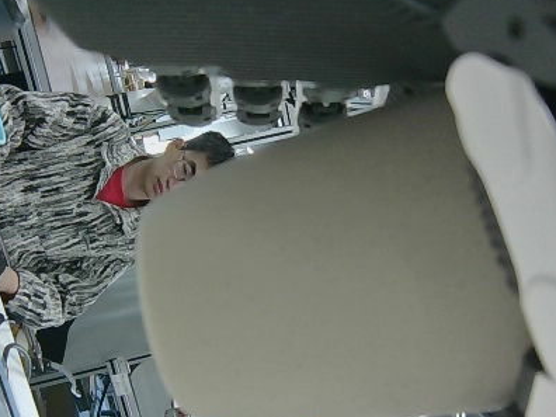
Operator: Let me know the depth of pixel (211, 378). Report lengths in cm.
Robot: 12.0cm
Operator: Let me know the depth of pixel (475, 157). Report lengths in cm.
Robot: 8.3cm
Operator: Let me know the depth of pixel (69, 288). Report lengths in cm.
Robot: 150.8cm
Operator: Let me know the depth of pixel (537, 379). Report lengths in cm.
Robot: 9.0cm
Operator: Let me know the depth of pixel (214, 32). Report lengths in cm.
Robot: 8.6cm
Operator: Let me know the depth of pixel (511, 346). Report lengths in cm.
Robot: 10.2cm
